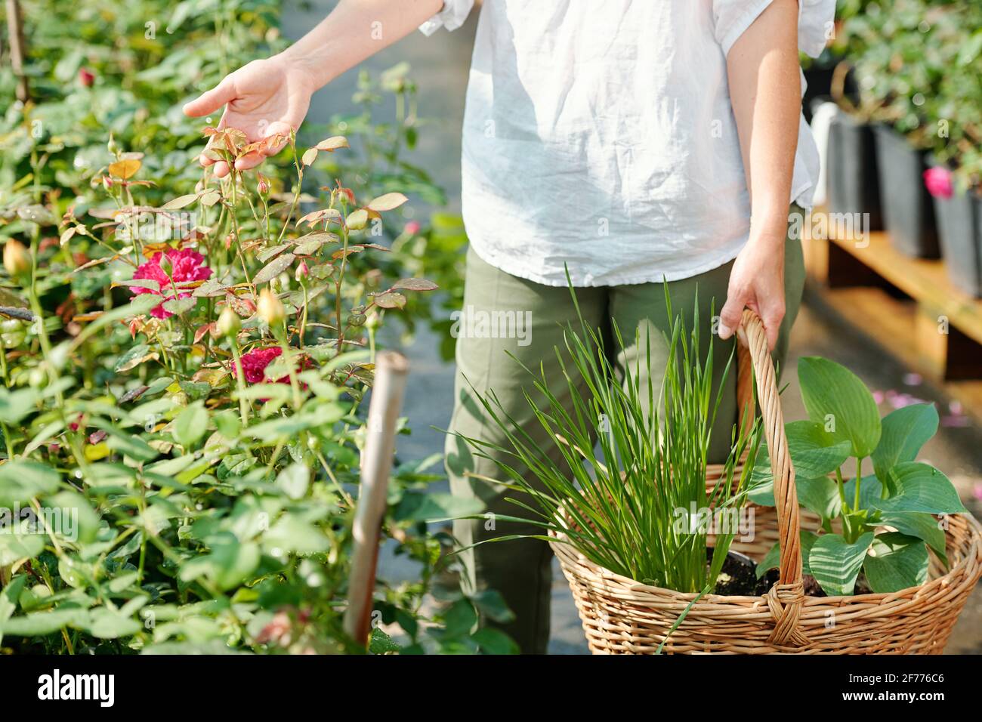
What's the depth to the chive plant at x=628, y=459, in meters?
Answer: 1.629 m or so.
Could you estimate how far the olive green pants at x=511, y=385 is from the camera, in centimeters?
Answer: Looks like 198.0 cm.
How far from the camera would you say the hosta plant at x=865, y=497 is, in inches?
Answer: It's about 69.3 in away.
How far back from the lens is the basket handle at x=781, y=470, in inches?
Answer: It's 60.6 in away.
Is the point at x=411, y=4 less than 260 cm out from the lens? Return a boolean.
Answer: True
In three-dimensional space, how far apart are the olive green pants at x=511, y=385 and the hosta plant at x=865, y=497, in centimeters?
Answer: It's about 46.5 cm.
